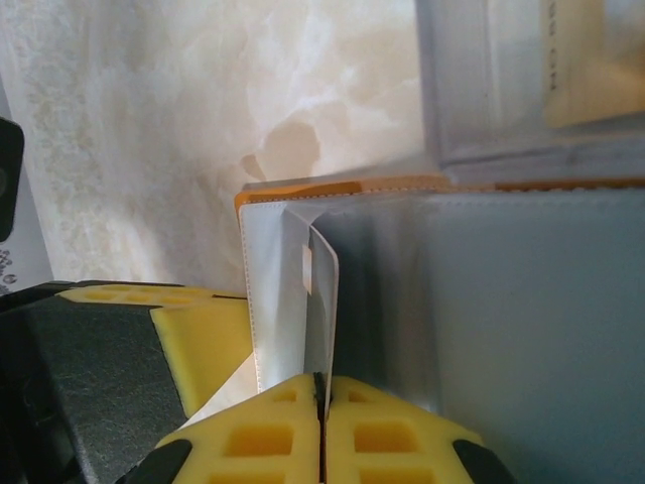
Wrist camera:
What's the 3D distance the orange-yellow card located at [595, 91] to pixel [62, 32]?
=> ~30.8 cm.
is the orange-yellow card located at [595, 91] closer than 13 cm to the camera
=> Yes.
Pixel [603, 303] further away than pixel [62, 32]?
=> No.
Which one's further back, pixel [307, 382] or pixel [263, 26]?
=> Pixel [263, 26].
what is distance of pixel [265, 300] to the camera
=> ~13.3 cm.
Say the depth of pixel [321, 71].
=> ~10.2 cm.
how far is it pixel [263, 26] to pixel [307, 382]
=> ~9.9 cm.
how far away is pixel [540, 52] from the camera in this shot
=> ~6.6 cm.
